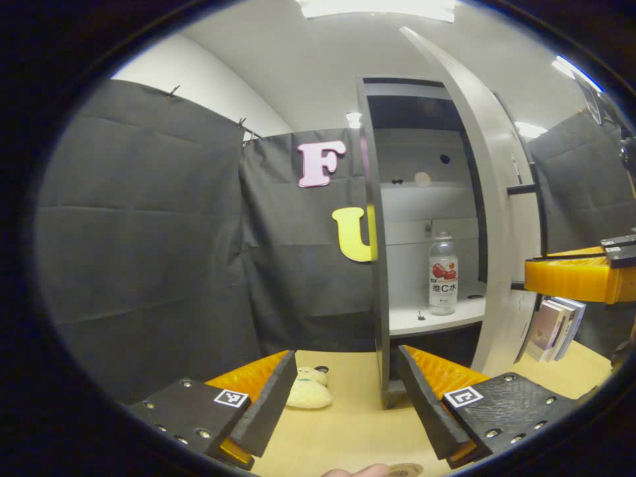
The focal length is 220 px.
What distance separates pixel (355, 292) from the camera? Round it. Approx. 97 cm
How much distance separates the camera from pixel (279, 98)? Round it. Approx. 209 cm
does pixel (341, 131) sit further than 200 cm away from the lens
(Y/N) N
Pixel (252, 346) — depth? Round it. Approx. 92 cm
Say whether pixel (308, 288) sits closer to the lens than pixel (453, 285) does. (Y/N) N
